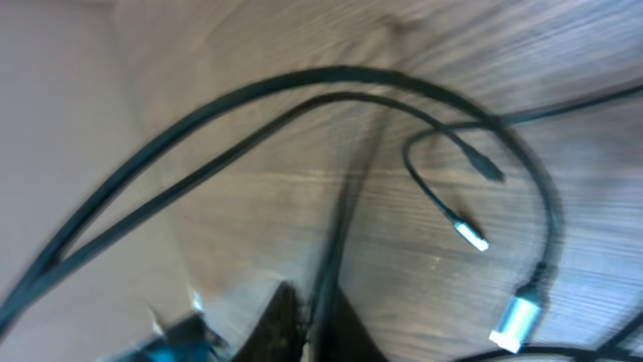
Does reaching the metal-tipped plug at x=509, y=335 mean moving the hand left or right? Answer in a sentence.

In this image, the metal-tipped plug at x=509, y=335 sits on the gripper's right.

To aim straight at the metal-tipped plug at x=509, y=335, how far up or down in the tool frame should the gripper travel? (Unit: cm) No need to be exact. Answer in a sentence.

In the wrist view, the vertical jog that puts the tool tip in line with the metal-tipped plug at x=509, y=335 is 15cm down.

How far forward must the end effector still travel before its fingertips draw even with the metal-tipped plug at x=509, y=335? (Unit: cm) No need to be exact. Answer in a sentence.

The forward distance from the fingertips along the tool axis to the metal-tipped plug at x=509, y=335 is 12cm.

